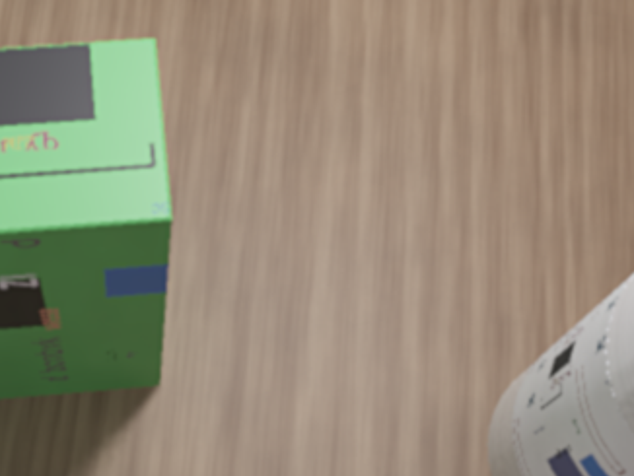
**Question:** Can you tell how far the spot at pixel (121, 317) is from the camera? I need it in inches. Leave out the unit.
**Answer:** 18.3

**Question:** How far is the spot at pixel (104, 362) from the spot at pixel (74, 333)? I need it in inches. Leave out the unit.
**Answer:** 1.8

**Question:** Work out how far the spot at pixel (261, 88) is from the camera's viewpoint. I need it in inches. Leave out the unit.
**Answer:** 24.5

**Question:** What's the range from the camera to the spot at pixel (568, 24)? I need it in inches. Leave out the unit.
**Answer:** 25.7

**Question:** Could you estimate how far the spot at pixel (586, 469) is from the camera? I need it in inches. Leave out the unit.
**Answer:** 18.6

